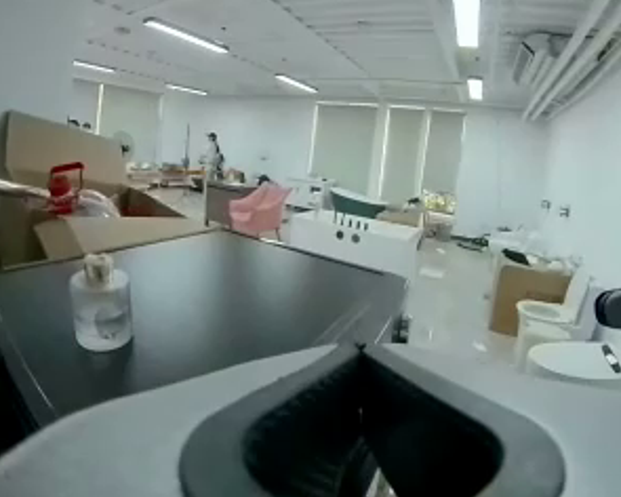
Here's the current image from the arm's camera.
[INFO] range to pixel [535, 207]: 13.2 feet
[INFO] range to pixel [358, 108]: 15.1 feet
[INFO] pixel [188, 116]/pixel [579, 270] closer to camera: pixel [579, 270]
